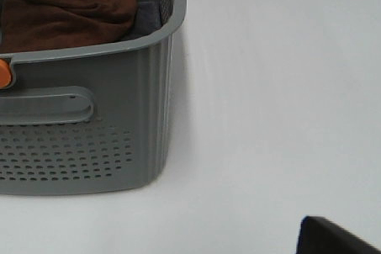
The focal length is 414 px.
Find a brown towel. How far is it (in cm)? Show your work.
Position in the image: (66, 7)
Endpoints: (3, 2), (137, 2)
Apparent size = 137 - 3 = 134 px
Actual size ~ 17.9 cm
Distance from the camera = focal length * actual size / apparent size = 414 * 17.9 / 134 = 55.3 cm
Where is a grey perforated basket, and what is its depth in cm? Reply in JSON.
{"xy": [50, 128], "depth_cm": 32.1}
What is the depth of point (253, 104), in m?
0.475
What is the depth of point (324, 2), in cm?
58.9
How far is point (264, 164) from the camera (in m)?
0.421
